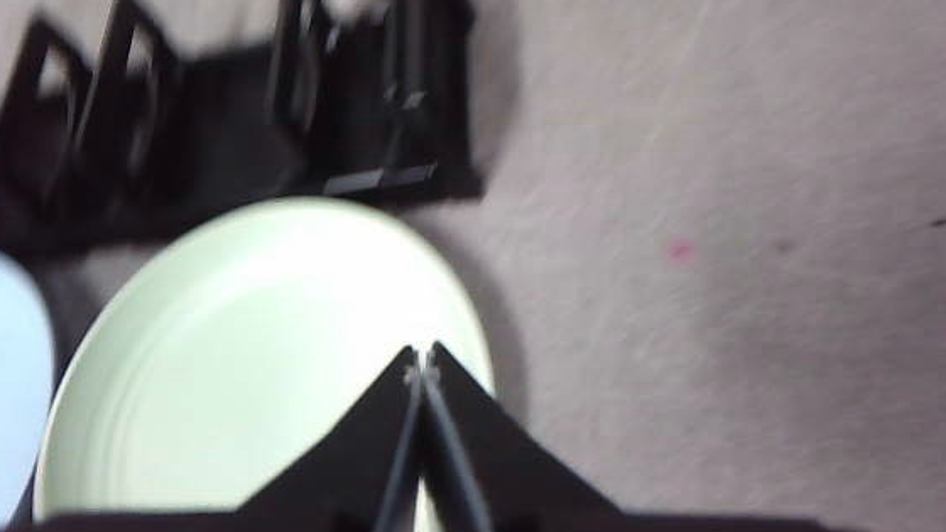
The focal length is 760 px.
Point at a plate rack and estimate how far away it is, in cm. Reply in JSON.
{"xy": [409, 34], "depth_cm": 30.2}
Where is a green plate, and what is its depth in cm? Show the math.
Pixel: (260, 355)
Endpoints: (43, 442), (450, 265)
Size in the image = sqrt((450 - 43)^2 + (442 - 265)^2) = 444 px
True size: about 19.3 cm
Depth = focal length * true size / size in the image = 760 * 19.3 / 444 = 33.0 cm
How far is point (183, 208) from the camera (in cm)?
38.3
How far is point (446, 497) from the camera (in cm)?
9.8
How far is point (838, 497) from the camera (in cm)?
24.9
